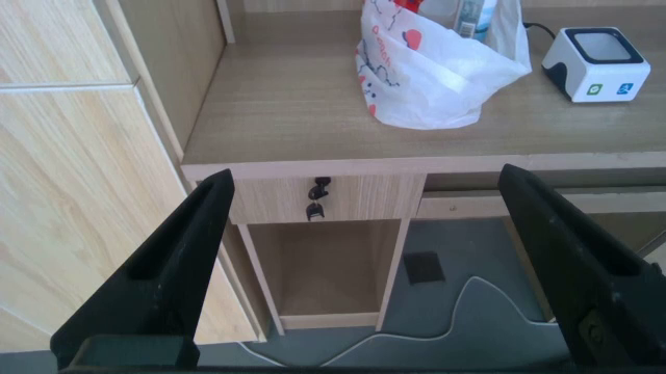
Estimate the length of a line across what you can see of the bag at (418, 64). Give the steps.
Real span ~ 23.9 cm
Opposite edges: (357, 64), (531, 64)
Span in pixels = 531 - 357 = 174 px
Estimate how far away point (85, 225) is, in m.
0.492
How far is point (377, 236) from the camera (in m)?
0.834
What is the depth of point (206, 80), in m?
0.513
